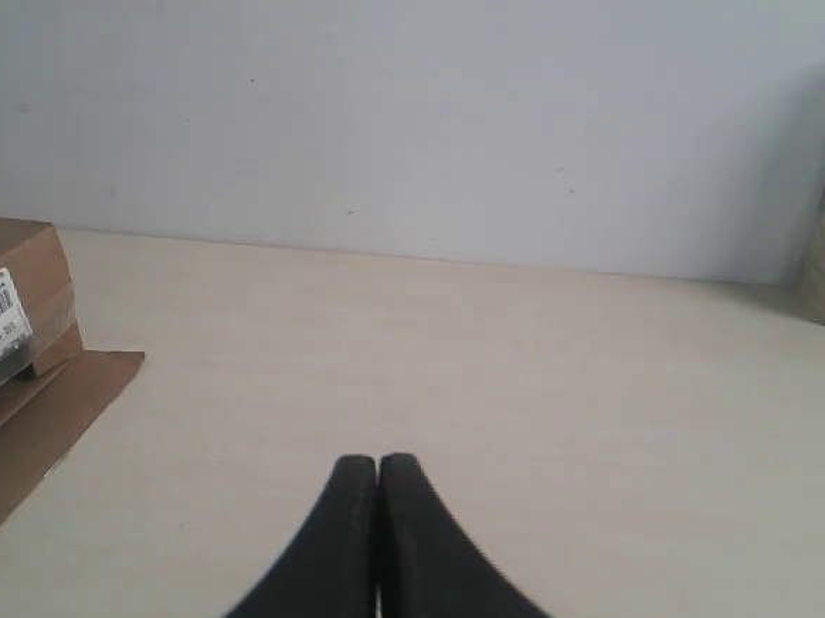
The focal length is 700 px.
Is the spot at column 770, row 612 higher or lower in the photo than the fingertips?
lower

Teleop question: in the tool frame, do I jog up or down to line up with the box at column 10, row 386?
down

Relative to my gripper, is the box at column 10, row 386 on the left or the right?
left

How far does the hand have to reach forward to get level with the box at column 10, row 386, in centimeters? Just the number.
32.1

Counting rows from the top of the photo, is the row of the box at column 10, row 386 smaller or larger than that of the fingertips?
smaller

